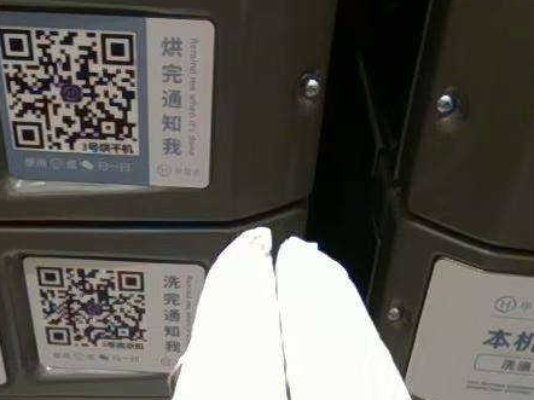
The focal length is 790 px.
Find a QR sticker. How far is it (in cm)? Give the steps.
Pixel: (69, 67)
Endpoints: (5, 91), (139, 91)
Apparent size = 139 - 5 = 134 px
Real size ~ 6.2 cm
Depth = focal length * real size / apparent size = 790 * 6.2 / 134 = 36.6 cm
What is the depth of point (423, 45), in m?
0.374
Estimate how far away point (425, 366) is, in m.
0.471
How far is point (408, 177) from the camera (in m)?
0.413
